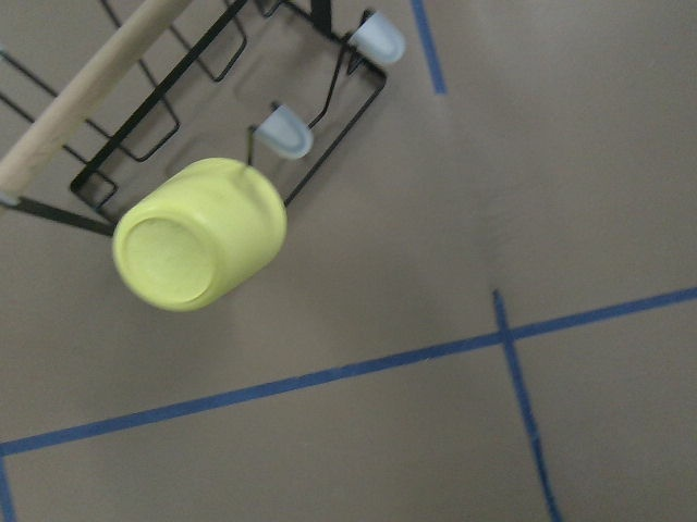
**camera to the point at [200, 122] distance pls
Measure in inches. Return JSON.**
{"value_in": 15.6}

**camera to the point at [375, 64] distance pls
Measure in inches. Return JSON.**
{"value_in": 16.1}

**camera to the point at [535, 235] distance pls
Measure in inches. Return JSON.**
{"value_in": 16.1}

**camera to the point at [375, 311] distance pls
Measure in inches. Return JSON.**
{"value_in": 15.6}

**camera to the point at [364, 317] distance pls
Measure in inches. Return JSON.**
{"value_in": 15.6}

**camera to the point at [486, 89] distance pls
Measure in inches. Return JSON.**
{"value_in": 16.3}

